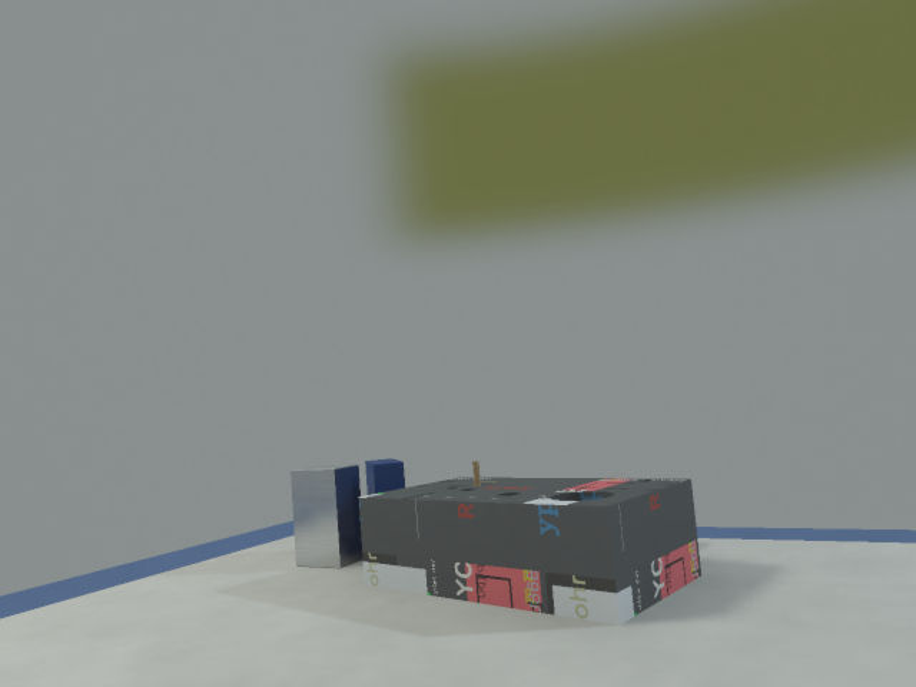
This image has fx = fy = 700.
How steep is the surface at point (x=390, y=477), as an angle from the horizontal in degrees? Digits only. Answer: 90
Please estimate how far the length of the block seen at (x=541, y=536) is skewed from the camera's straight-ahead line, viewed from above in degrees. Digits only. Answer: 49
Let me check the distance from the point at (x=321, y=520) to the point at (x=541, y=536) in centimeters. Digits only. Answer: 23.4
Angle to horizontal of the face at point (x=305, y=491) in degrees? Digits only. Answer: 90
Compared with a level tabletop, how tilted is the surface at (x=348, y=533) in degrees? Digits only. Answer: 90
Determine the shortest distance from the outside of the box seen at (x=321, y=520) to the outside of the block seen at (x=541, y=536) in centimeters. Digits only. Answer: 5.9
